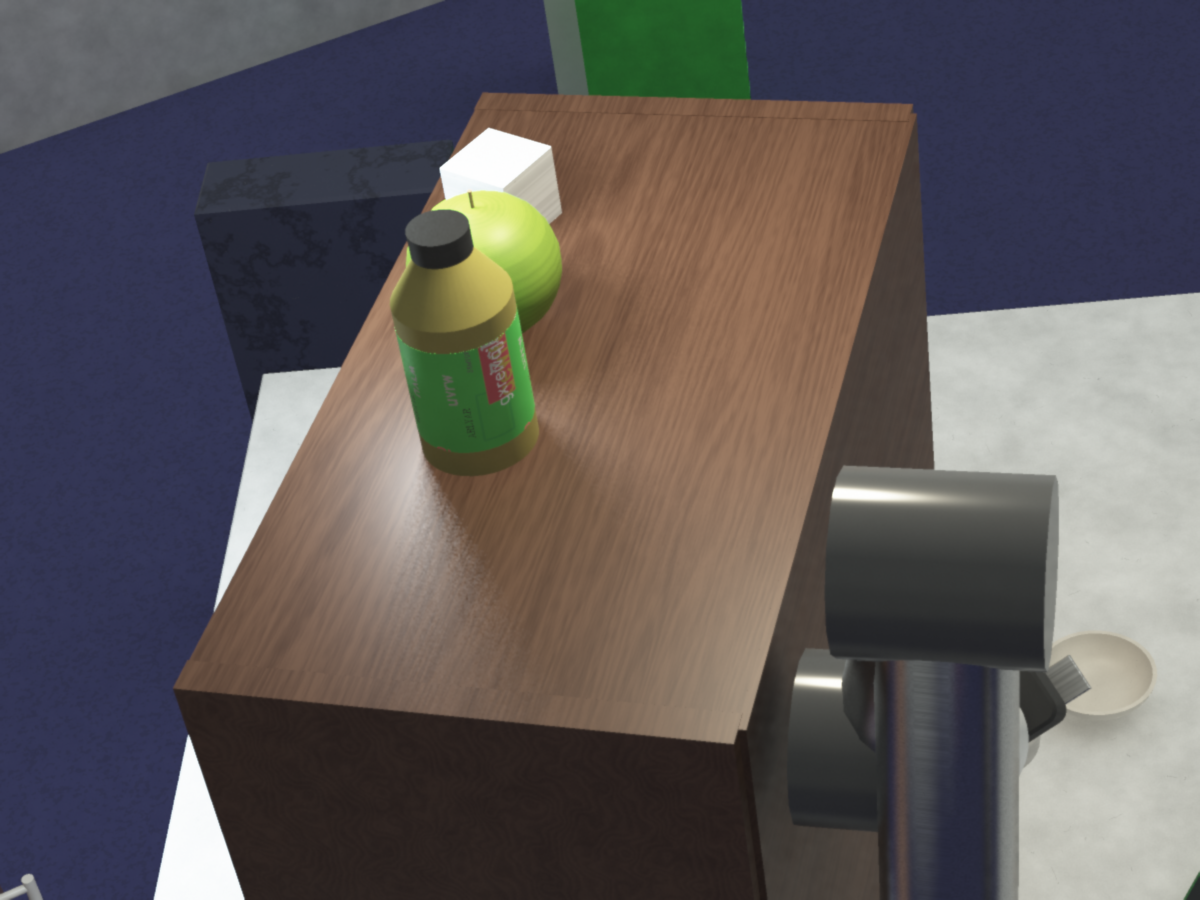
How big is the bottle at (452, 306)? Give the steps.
Real size ≈ 13.4 cm
Edges: (432, 210), (489, 473)
Apparent size = √((489 - 432)² + (473 - 210)²) = 269 px
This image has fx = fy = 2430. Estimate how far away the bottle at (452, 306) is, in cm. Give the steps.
Distance from the camera = focal length × real size / apparent size = 2430 × 13.4 / 269 = 121.0 cm
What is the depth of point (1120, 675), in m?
1.705
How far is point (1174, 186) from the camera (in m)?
3.685
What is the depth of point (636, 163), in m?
1.375
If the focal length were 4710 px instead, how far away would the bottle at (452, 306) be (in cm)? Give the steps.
Distance from the camera = focal length × real size / apparent size = 4710 × 13.4 / 269 = 234.6 cm
